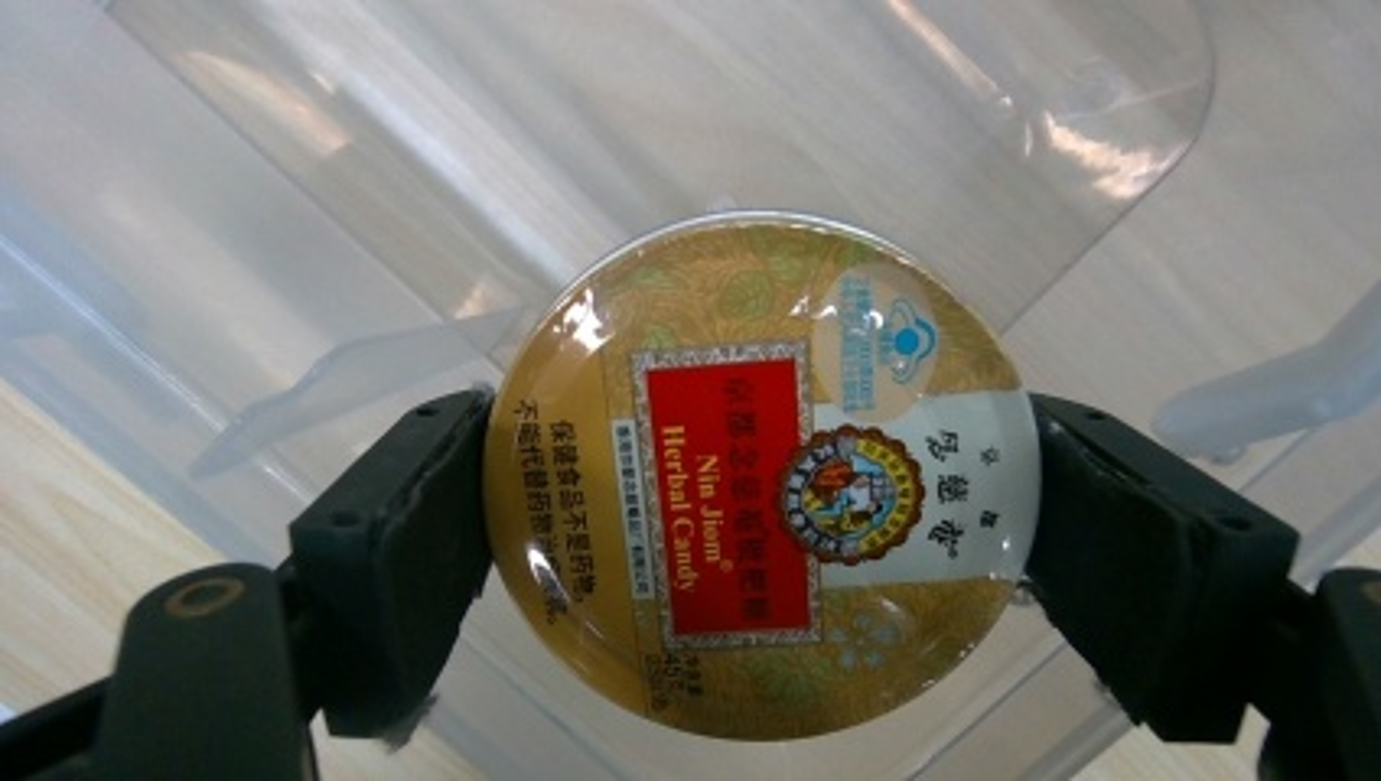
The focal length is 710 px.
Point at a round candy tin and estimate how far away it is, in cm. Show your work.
Pixel: (763, 460)
Endpoints: (560, 299), (955, 658)
Apparent size = √((955 − 560)² + (658 − 299)²) = 534 px
Real size ≈ 5.9 cm
Distance from the camera = focal length × real size ÷ apparent size = 710 × 5.9 ÷ 534 = 7.8 cm
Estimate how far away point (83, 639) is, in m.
0.201
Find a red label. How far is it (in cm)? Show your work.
Pixel: (727, 405)
Endpoints: (720, 366), (742, 629)
Apparent size = √((742 − 720)² + (629 − 366)²) = 264 px
Real size ≈ 2.9 cm
Distance from the camera = focal length × real size ÷ apparent size = 710 × 2.9 ÷ 264 = 7.8 cm
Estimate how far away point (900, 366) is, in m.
0.074
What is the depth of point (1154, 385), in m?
0.180
